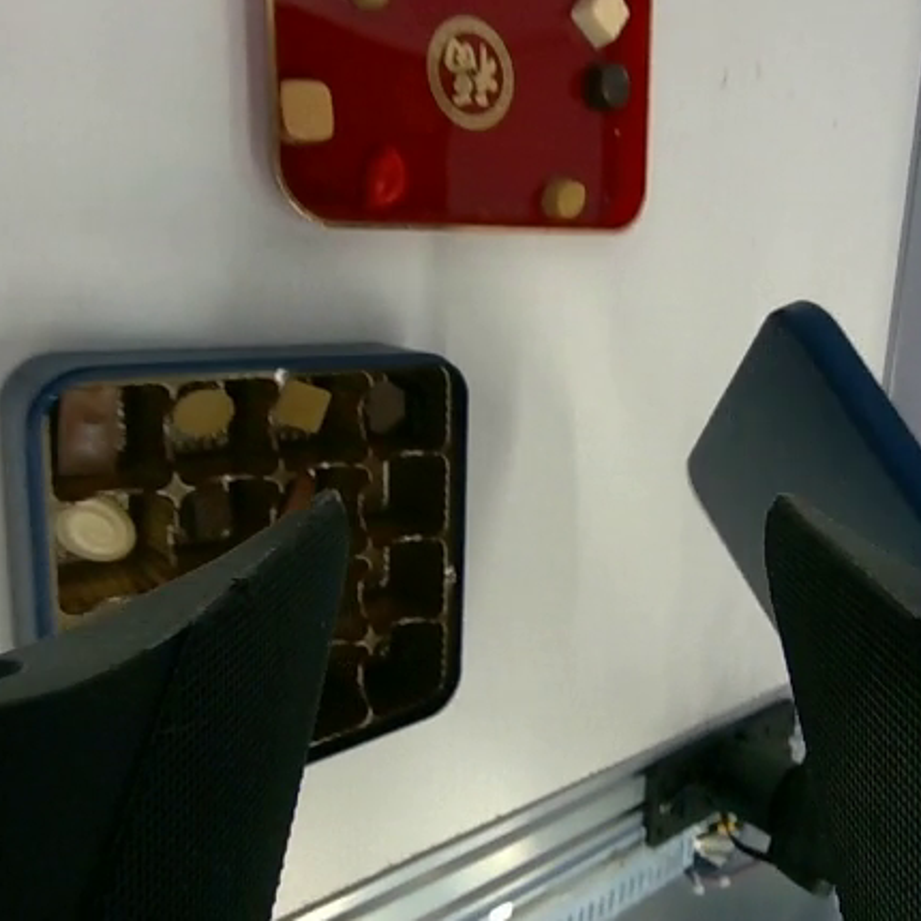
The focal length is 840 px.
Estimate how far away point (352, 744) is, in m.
0.392
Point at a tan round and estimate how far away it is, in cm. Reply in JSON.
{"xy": [202, 416], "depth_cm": 35.7}
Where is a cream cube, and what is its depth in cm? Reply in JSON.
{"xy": [602, 11], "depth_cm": 47.8}
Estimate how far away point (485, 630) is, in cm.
51.2
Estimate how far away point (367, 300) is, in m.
0.423
